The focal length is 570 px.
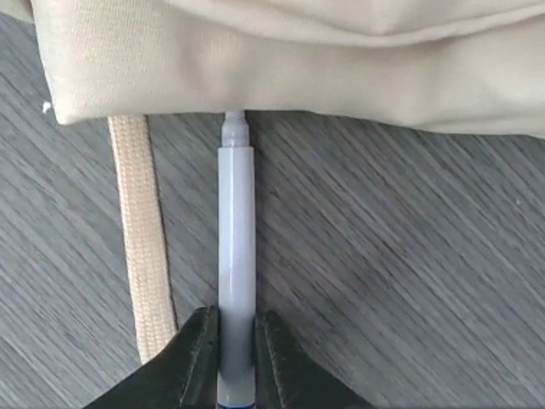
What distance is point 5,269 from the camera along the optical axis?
0.150 m

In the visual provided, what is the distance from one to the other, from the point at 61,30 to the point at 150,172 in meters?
0.045

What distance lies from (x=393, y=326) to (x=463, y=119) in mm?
57

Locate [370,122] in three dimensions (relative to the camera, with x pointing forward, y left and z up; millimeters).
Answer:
(146, -25, 20)

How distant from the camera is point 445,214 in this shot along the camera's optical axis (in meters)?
0.147

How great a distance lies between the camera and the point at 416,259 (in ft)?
0.485

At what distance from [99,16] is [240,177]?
1.99 inches

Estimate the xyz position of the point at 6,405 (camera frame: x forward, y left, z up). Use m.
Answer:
(0.152, 0.075, -0.057)

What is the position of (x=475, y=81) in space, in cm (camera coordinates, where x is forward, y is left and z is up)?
(11.7, -4.0, 2.4)

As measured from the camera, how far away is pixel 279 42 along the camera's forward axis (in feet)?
0.370

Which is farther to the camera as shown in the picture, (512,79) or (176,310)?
(176,310)

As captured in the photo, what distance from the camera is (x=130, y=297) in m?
0.150

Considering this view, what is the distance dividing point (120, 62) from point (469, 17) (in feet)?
0.219

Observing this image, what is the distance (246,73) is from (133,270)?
0.062 m

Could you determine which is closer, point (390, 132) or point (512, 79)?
point (512, 79)

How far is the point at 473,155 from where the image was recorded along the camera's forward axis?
5.77 inches

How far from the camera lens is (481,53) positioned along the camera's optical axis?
11.6 centimetres

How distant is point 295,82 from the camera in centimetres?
11.9

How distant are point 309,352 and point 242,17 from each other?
8.9 cm

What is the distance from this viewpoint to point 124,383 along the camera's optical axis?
89 mm

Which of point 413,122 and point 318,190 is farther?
point 318,190
